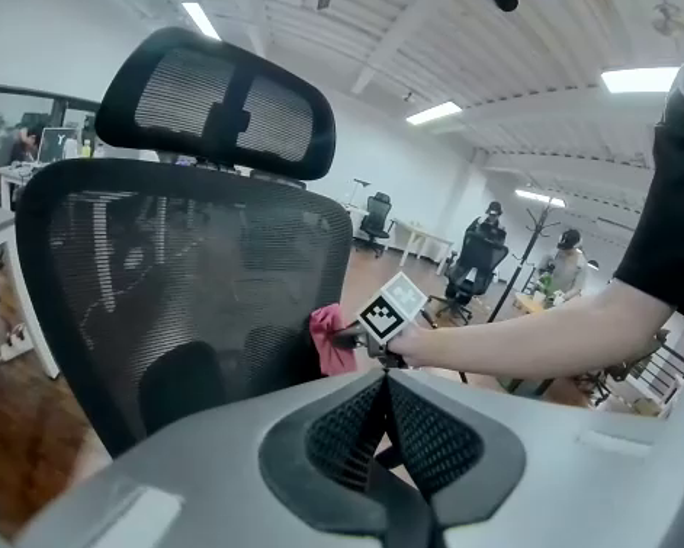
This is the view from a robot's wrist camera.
What is the depth value of the point at <481, 151> in cm? Just the number.
351
Does the point at <450, 210> fall at a range of less than 800 cm from the camera? Yes or no?
yes
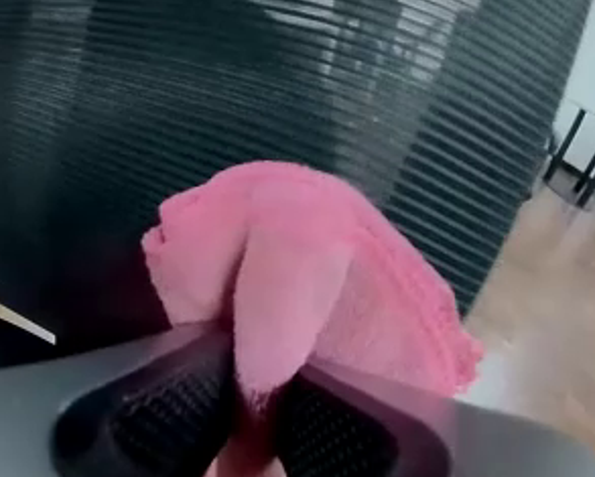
What is the depth value of the point at <252, 433> in cm? Just the number.
10
Does the point at <265, 384> fall at a range of less than 20 cm from the camera? Yes or no?
yes
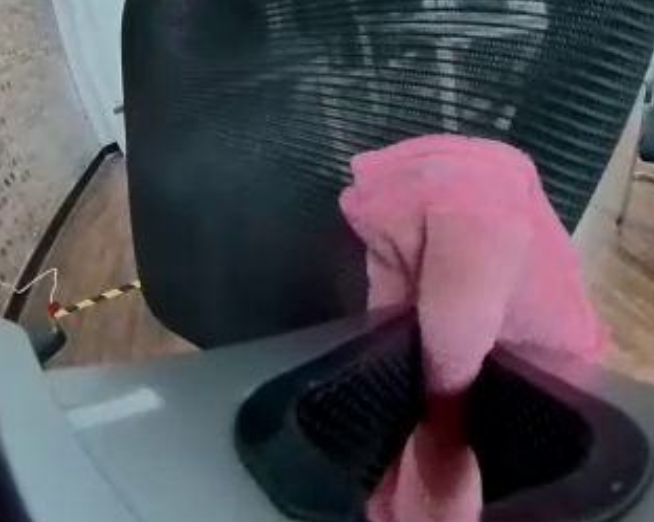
What is the depth value of the point at <386, 273> in cm? Just the number.
11
Does the point at <458, 372> fall at a range of less than 4 cm from the camera? Yes or no?
no
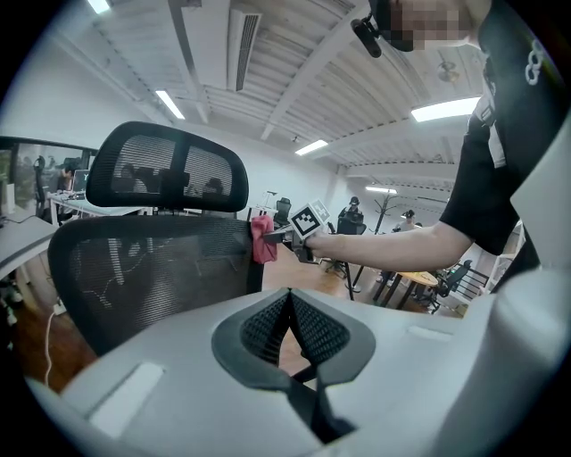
What is the depth value of the point at <266, 128> in cm? Just the number.
280
Does the point at <275, 128> fall at a range of less than 530 cm from the camera? Yes or no?
yes
